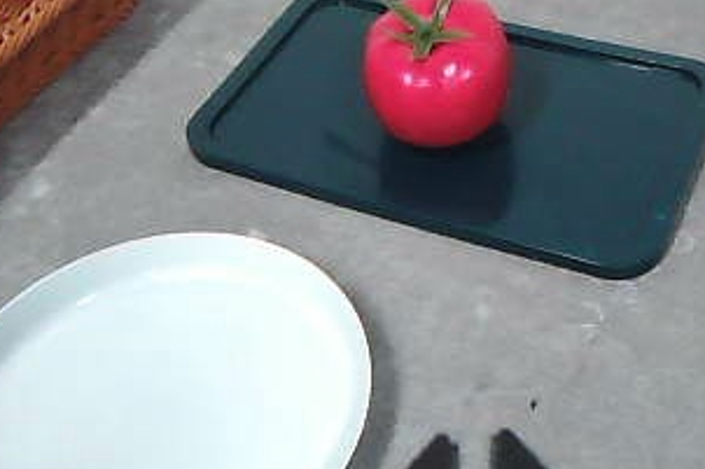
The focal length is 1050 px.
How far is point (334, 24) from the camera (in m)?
0.637
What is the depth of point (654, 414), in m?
0.445
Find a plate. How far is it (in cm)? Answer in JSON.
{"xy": [152, 416], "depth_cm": 45.1}
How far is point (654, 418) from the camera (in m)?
0.443
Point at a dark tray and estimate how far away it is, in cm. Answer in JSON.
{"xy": [577, 183], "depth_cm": 53.4}
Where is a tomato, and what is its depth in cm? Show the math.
Location: (437, 57)
Edge pixels: (365, 67), (510, 67)
Apparent size = 510 − 365 = 145 px
Actual size ≈ 7.2 cm
Depth = focal length × actual size / apparent size = 1050 × 7.2 / 145 = 52.1 cm
